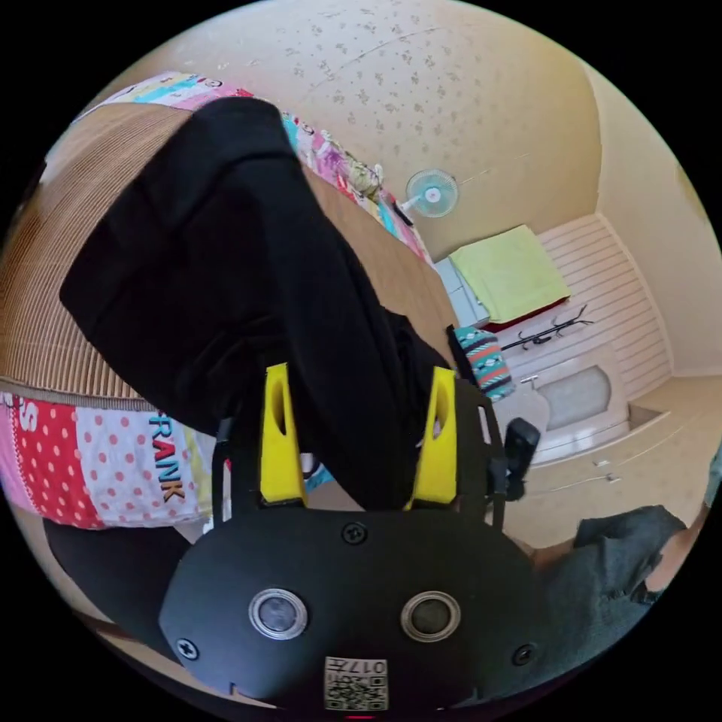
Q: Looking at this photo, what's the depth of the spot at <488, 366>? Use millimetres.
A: I'd say 738 millimetres.
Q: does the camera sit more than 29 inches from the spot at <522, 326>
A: Yes
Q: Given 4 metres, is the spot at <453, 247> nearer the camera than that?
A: Yes
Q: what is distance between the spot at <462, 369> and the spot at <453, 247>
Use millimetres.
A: About 1729 millimetres apart.
